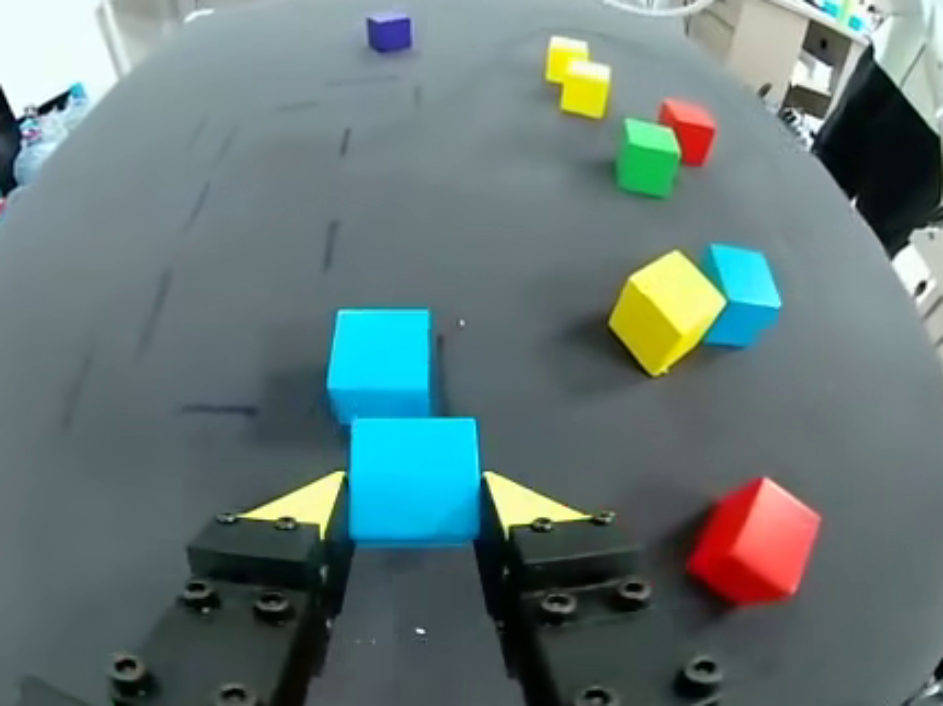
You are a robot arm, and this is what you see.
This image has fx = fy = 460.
The arm must reach the green cube at (648, 156), starting from the blue cube at (415, 468); which direction across the image is that, right or left? Answer: right
If this picture were rotated 90 degrees clockwise, which of the blue cube at (415, 468) or the yellow cube at (667, 303) would be further left? Answer: the blue cube
With two side-by-side cameras at this spot, which would have the smaller pixel offset between views: the blue cube at (415, 468) or the red cube at (691, 119)? Answer: the red cube
For the longest reach from an image edge to the green cube at (648, 156), should the arm enter from the left or right edge? Answer: left
If the blue cube at (415, 468) were in the middle of the frame, which direction, right or left, would the camera turn to put the red cube at (691, 119) there instead? Answer: right
With one ping from a sonar on the camera, would it pick up the echo off the yellow cube at (667, 303) after the one off the green cube at (648, 156)? Answer: no
